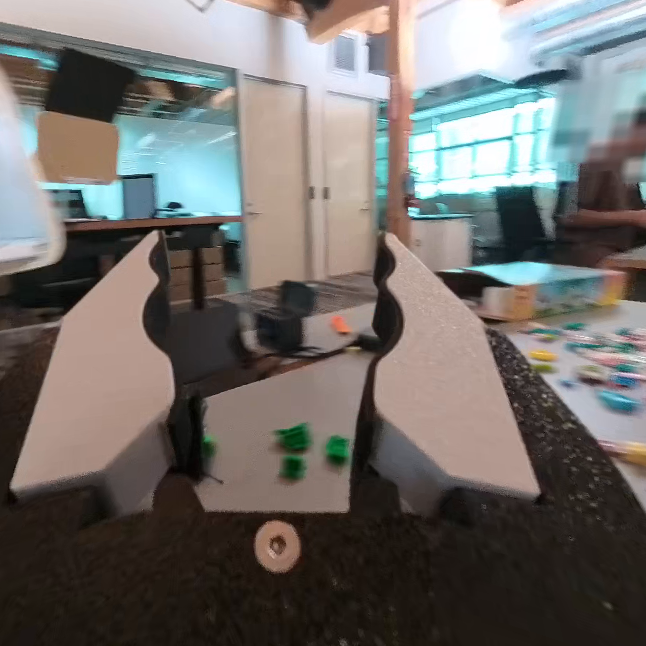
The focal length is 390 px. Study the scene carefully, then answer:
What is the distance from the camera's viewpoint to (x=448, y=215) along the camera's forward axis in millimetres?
4719

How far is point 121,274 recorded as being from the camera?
10.0cm

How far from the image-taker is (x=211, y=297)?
4.193 meters

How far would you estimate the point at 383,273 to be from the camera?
0.115 metres

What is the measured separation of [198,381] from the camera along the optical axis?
50.5 centimetres

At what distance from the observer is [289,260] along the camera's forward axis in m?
4.809

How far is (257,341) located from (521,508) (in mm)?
534

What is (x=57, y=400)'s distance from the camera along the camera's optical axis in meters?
0.069

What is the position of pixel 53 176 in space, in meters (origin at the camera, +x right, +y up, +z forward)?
(-0.947, 0.517, 1.208)

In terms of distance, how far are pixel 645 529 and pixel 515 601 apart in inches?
1.05

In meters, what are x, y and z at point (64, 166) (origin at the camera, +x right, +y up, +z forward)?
(-0.921, 0.561, 1.226)

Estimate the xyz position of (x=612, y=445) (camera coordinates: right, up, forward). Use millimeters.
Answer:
(213, -86, 346)

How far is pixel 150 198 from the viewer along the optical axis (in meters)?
2.228

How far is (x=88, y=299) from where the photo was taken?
91mm
